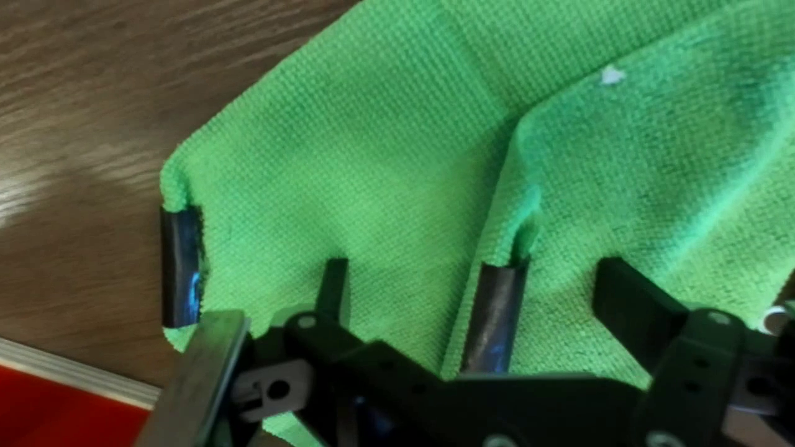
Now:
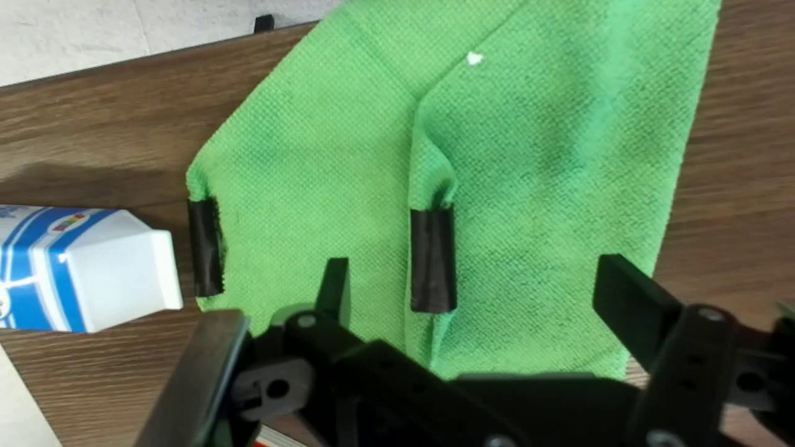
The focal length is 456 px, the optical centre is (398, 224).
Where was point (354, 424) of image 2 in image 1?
on the gripper
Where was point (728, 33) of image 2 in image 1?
out of view
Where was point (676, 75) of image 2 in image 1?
out of view
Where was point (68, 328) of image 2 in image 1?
out of view
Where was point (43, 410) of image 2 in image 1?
out of view
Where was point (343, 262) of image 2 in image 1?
on the gripper
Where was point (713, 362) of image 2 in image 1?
on the gripper
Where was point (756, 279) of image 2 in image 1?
out of view
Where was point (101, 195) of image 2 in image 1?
out of view
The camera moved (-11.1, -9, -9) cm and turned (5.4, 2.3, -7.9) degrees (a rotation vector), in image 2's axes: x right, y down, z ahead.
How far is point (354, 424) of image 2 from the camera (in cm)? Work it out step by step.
Match in image 1: it moves with the camera, so can't triangulate
Estimated depth ≈ 9.8 cm
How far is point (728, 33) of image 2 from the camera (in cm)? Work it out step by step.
Match in image 1: out of view, so can't triangulate
Estimated depth ≈ 17.5 cm
